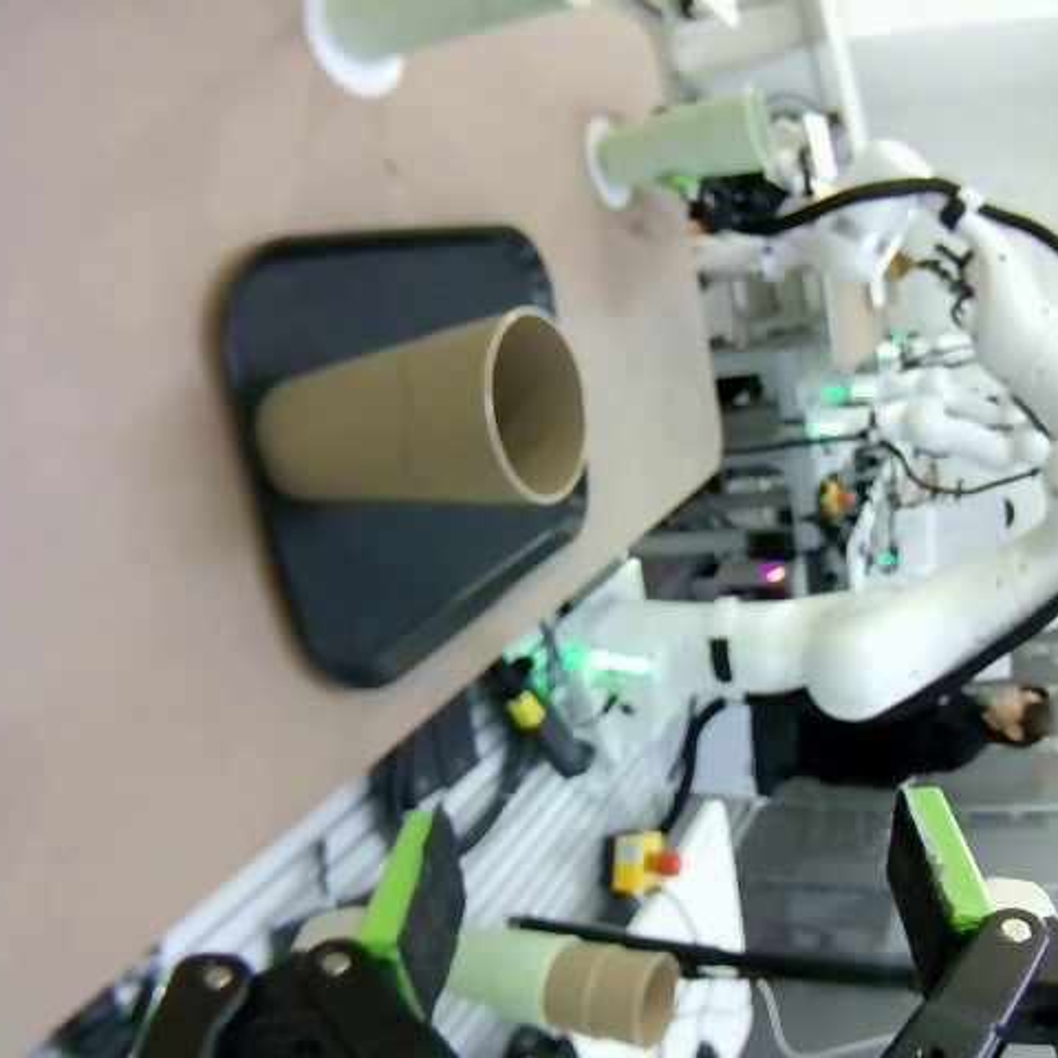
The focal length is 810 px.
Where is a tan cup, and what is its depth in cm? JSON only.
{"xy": [463, 413], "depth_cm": 31.5}
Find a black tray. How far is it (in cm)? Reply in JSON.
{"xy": [380, 578], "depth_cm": 47.5}
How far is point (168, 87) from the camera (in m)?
0.322
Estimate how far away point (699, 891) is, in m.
1.169
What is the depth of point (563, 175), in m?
0.692
